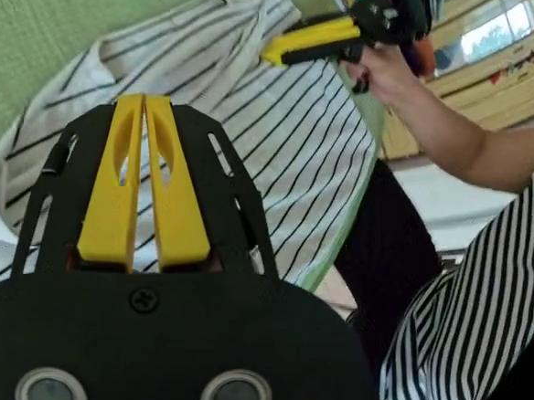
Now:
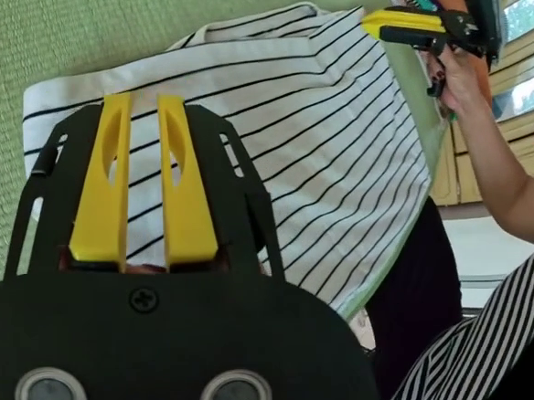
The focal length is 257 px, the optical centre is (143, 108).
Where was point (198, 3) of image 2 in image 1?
[94, 14]
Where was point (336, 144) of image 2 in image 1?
[257, 132]
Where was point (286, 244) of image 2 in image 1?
hidden
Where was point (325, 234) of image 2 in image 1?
hidden
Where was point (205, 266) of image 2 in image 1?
on the gripper
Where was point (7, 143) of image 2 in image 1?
out of view
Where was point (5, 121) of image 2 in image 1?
out of view
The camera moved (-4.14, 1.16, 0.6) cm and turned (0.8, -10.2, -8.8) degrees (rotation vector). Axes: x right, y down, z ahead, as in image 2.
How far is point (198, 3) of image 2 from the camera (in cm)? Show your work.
In image 1: (94, 14)
Lens distortion: too large to triangulate
Estimated depth ≈ 22.1 cm
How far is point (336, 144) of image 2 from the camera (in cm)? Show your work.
In image 1: (257, 132)
Lens distortion: too large to triangulate
Estimated depth ≈ 21.1 cm
